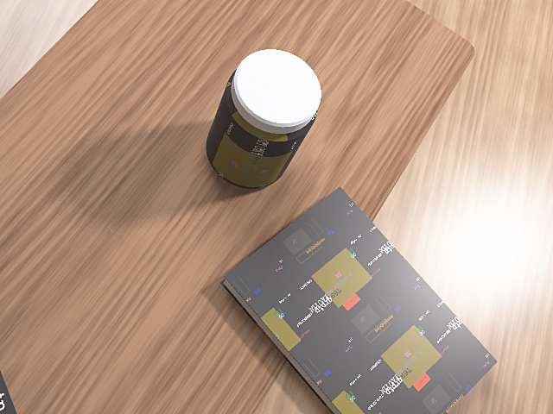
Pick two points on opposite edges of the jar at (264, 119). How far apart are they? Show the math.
Real span ≈ 7.3 cm
Opposite edges: (219, 103), (305, 135)
Span in pixels = √((305 - 219)² + (135 - 103)²) = 92 px
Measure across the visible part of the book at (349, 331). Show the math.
Real span ≈ 13.8 cm
Opposite edges: (299, 376), (417, 272)
Span in pixels = √((417 - 299)² + (376 - 272)²) = 157 px
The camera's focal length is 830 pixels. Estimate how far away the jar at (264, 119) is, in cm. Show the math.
Distance = focal length · real span / span in pixels = 830 · 7.3 / 92 = 65.9 cm
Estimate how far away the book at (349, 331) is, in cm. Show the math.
Distance = focal length · real span / span in pixels = 830 · 13.8 / 157 = 73.0 cm
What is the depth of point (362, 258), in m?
0.709
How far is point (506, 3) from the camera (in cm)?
89.6
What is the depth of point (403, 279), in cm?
71.1
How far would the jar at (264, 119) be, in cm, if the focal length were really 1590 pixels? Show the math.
Distance = focal length · real span / span in pixels = 1590 · 7.3 / 92 = 126.2 cm
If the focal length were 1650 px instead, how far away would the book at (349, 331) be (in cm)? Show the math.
Distance = focal length · real span / span in pixels = 1650 · 13.8 / 157 = 145.0 cm
